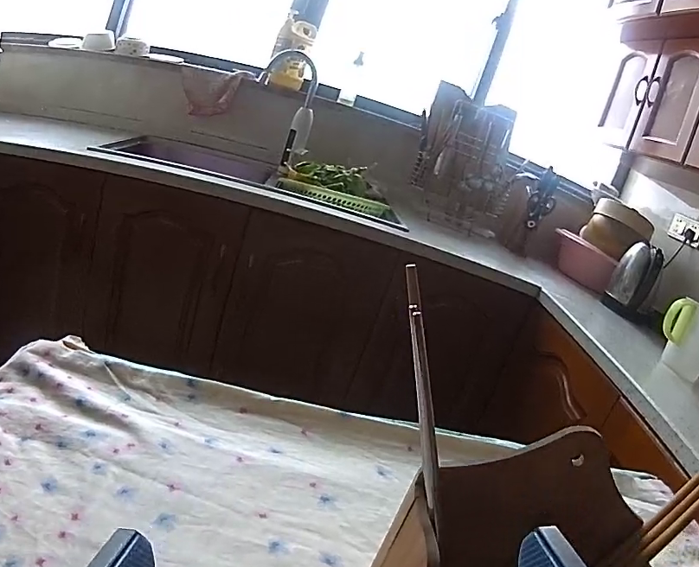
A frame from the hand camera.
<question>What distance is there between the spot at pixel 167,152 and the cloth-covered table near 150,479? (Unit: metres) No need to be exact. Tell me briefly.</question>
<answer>Between the spot at pixel 167,152 and the cloth-covered table near 150,479, the distance is 1.4 m.</answer>
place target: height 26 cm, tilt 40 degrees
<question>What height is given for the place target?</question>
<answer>26 cm</answer>
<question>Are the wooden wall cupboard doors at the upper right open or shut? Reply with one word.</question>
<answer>Shut</answer>
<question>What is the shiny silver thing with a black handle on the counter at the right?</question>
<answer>It is an electric kettle.</answer>
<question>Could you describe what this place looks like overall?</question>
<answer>This is a kitchen seen at a tilt, with dark wooden cabinets under a pale countertop that runs beneath bright windows. A sink, a rack of utensils, an electric kettle and other kitchenware are along the counter. In the foreground is a surface covered with a pale cloth patterned in pink and blue, with a wooden holder on it.</answer>
